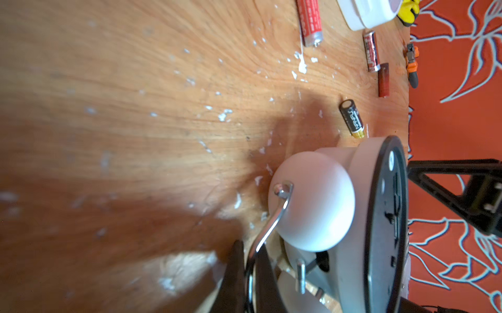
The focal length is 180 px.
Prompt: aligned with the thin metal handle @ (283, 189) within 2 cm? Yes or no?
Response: No

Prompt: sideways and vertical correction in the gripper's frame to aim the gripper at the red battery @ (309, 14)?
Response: Right: 4.0 cm, up: 11.3 cm

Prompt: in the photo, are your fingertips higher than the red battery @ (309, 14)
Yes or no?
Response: No

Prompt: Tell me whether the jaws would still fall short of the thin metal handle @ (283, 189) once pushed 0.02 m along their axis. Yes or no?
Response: No

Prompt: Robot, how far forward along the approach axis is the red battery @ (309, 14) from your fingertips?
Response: 9.3 cm

